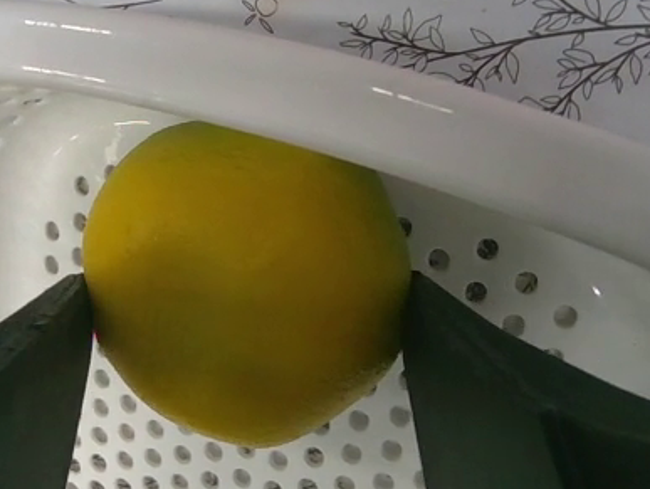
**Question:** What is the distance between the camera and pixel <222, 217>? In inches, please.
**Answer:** 4.8

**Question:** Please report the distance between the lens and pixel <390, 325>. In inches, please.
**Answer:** 5.4

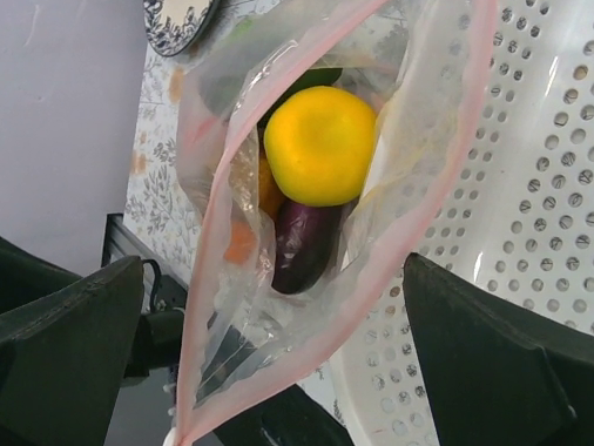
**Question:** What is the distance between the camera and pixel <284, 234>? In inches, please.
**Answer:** 12.8

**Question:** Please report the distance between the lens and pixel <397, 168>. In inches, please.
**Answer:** 8.8

